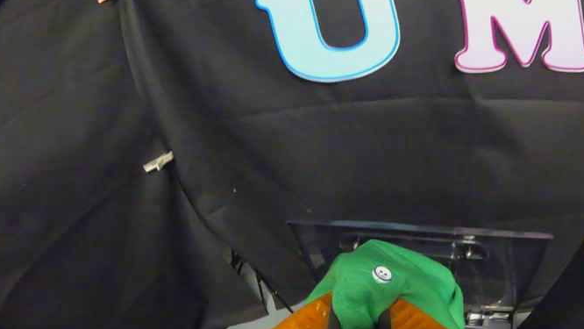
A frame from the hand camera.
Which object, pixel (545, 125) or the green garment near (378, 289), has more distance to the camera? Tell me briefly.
The farther one is pixel (545, 125).
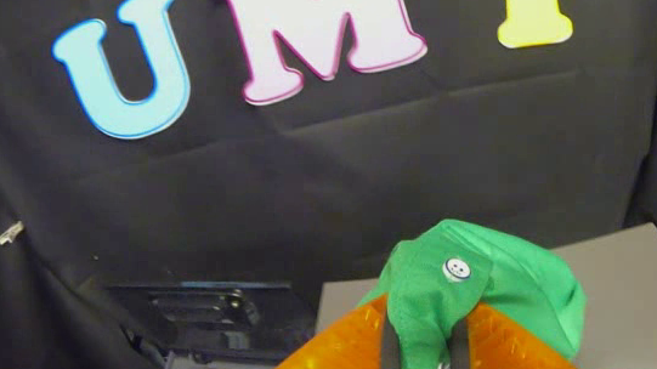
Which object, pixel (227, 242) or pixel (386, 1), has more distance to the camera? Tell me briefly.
The farther one is pixel (227, 242).
